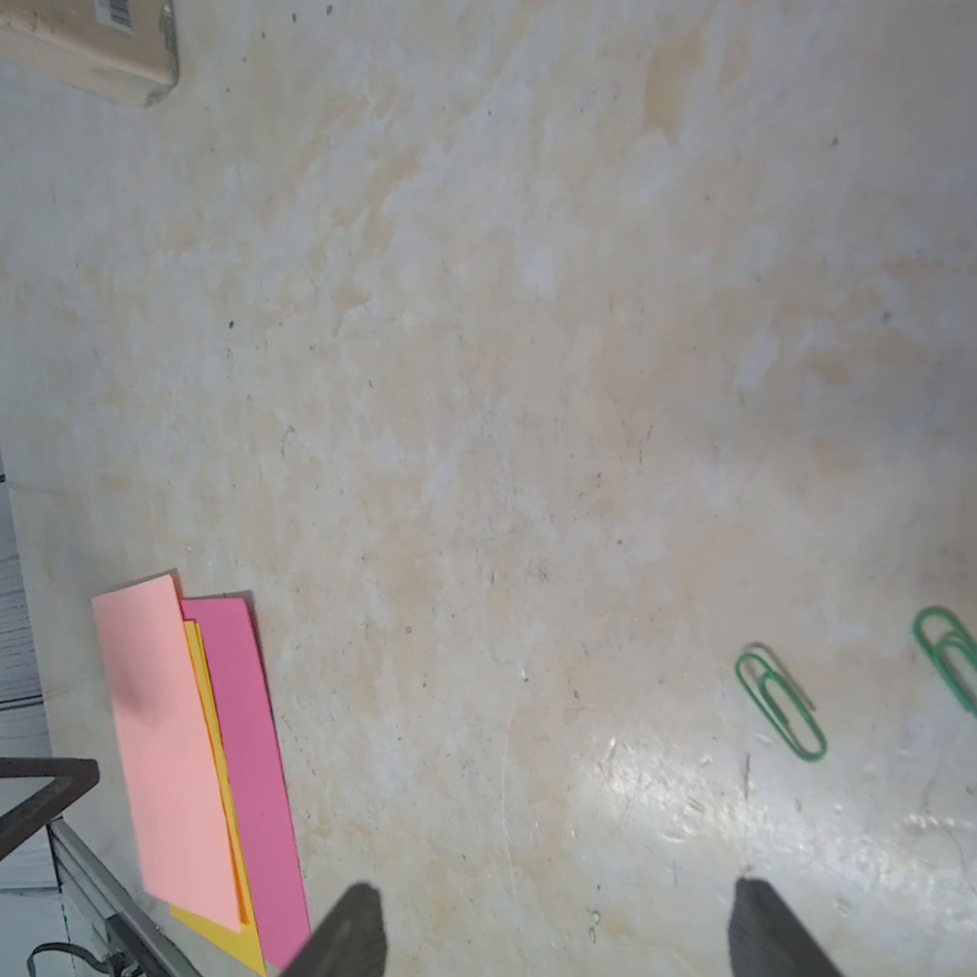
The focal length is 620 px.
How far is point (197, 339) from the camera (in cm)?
31.3
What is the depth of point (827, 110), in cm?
12.6
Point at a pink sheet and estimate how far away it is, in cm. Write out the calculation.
Position in the image: (155, 697)
Edge pixels: (135, 585), (196, 913)
Size in pixels = √((196 - 135)² + (913 - 585)²) = 334 px
True size ≈ 21.7 cm
Depth = focal length × true size / size in pixels = 620 × 21.7 / 334 = 40.3 cm
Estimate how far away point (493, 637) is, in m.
0.209
